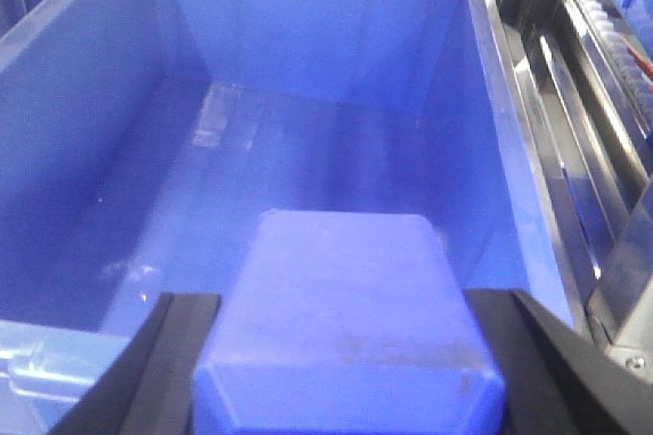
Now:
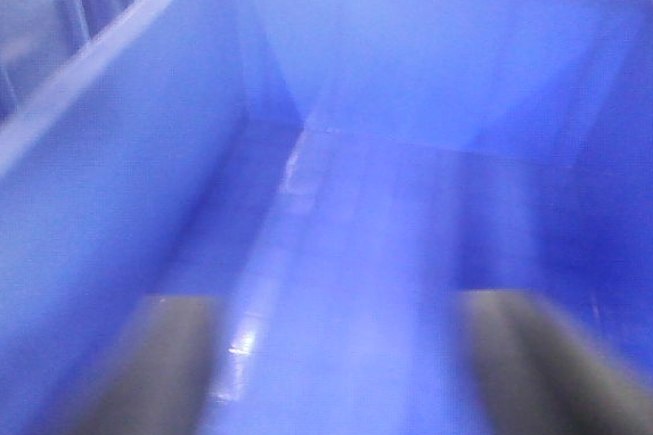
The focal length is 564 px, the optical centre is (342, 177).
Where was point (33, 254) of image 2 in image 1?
[12, 141]
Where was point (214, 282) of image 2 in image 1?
[140, 192]
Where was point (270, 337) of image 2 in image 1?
[184, 226]
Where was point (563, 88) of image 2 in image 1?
[409, 51]
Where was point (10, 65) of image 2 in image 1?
out of view
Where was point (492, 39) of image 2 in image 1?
[355, 12]
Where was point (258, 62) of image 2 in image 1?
[172, 27]
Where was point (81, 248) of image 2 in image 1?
[42, 146]
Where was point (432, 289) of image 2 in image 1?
[308, 195]
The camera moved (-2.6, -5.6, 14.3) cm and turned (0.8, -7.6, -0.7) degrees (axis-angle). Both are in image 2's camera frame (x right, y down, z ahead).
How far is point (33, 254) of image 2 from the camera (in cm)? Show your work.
Same point in image 1: (12, 141)
Lens distortion: small
With the camera's turn undone = (12, 141) rotated by (-0.8, 7.6, 0.7) degrees = (106, 148)
Disparity in y = 148 - 254 = -106 px
Pixels from centre = 148 - 177 = -29 px
Depth = (focal length * move down - pixels from centre * move ahead) / disparity = (564 * (-5.6) - (-29) * 14.3) / (-106) = (-3158.4 - (-414.7)) / (-106) = -2743.7 / (-106) = 25.9 cm
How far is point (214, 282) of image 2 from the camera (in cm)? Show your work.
Same point in image 1: (140, 192)
Lens distortion: small
With the camera's turn undone = (140, 192) rotated by (-0.8, 7.6, 0.7) degrees = (221, 197)
Disparity in y = 197 - 282 = -85 px
Pixels from centre = 197 - 177 = 20 px
Depth = (focal length * move down - pixels from centre * move ahead) / disparity = (564 * (-5.6) - 20 * 14.3) / (-85) = (-3158.4 - 286) / (-85) = -3444.4 / (-85) = 40.5 cm
